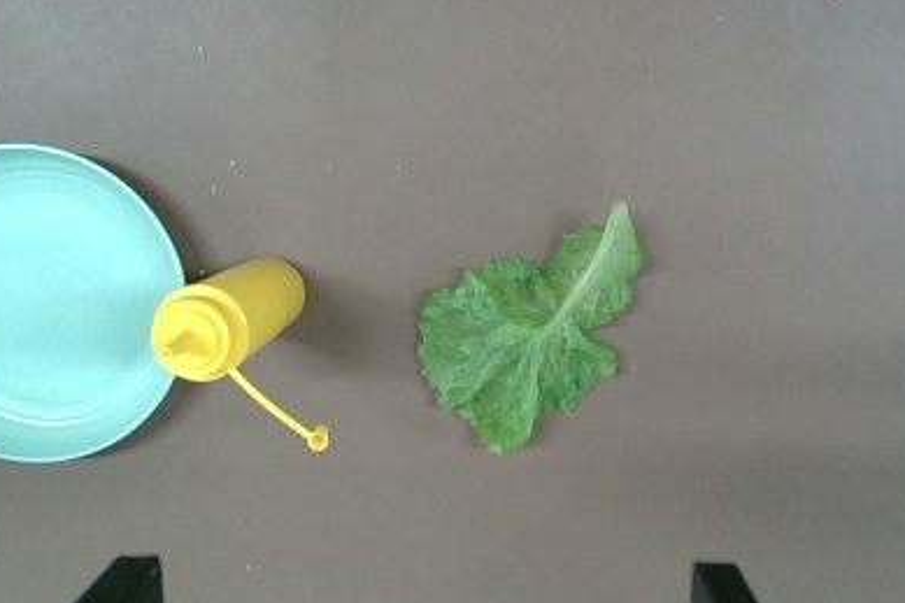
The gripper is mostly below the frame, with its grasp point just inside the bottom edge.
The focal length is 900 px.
* **fingertip advance needed to reach the yellow squeeze bottle at x=212, y=322:** 26 centimeters
* **sideways alignment to the yellow squeeze bottle at x=212, y=322:** Left by 12 centimeters
